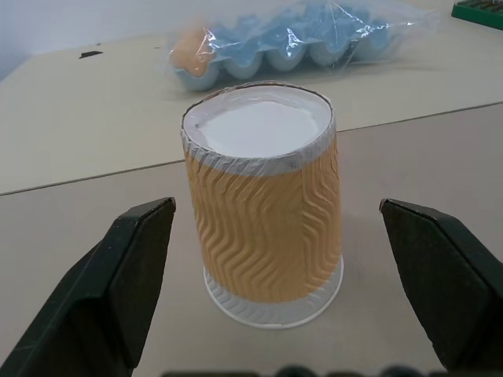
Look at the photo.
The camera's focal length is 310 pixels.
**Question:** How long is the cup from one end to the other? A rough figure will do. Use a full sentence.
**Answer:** The longest side of the cup is approximately 106 millimeters.

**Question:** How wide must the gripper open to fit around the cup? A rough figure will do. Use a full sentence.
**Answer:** For the cup, the width is 57 millimeters.

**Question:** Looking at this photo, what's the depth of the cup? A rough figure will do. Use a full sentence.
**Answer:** The distance between the lens and the cup is 107 millimeters.

